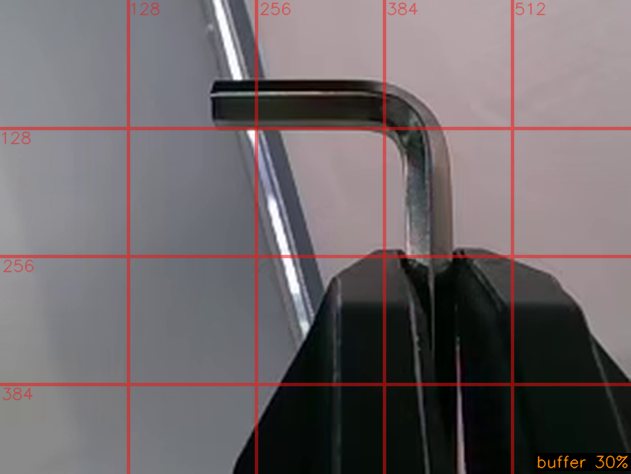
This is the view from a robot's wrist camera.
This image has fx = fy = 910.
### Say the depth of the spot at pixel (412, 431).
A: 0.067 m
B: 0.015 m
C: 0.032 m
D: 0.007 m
A: 0.067 m

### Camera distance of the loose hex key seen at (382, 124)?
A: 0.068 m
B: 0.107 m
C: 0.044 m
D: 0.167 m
B: 0.107 m

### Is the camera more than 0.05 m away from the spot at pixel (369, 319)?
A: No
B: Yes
B: Yes

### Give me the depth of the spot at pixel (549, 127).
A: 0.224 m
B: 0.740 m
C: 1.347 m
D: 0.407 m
B: 0.740 m

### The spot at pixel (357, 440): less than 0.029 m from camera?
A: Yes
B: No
B: No

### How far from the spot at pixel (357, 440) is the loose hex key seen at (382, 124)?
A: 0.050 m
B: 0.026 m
A: 0.050 m

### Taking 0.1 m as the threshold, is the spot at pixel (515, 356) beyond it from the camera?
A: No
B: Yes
A: No

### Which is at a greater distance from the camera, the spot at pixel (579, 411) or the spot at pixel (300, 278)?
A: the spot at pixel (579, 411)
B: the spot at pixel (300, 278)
B: the spot at pixel (300, 278)

